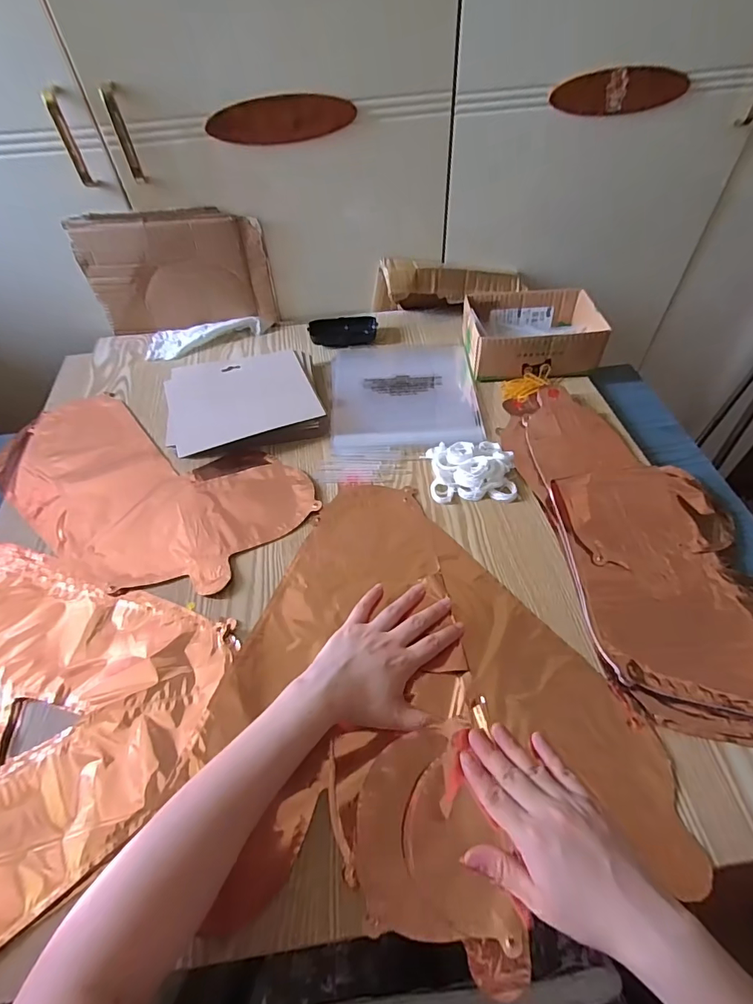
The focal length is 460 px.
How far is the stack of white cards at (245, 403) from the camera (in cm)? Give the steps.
Edges: (166, 445), (324, 408)
Physical size ~ 22.1 cm
Apparent size = sqrt((324 - 166)**2 + (445 - 408)**2) = 162 px
Distance from the camera = focal length * physical size / apparent size = 460 * 22.1 / 162 = 62.8 cm
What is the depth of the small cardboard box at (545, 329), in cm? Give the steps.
Edges: (462, 338), (611, 330)
Physical size ~ 22.1 cm
Apparent size = sqrt((611 - 462)**2 + (338 - 330)**2) = 149 px
Distance from the camera = focal length * physical size / apparent size = 460 * 22.1 / 149 = 68.2 cm
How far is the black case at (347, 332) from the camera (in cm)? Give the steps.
Edges: (308, 333), (377, 329)
Physical size ~ 11.3 cm
Apparent size = sqrt((377 - 308)**2 + (333 - 329)**2) = 69 px
Distance from the camera = focal length * physical size / apparent size = 460 * 11.3 / 69 = 75.3 cm
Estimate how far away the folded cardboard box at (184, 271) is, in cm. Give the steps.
Edges: (83, 274), (270, 266)
Physical size ~ 29.3 cm
Apparent size = sqrt((270 - 83)**2 + (274 - 266)**2) = 187 px
Distance from the camera = focal length * physical size / apparent size = 460 * 29.3 / 187 = 72.1 cm
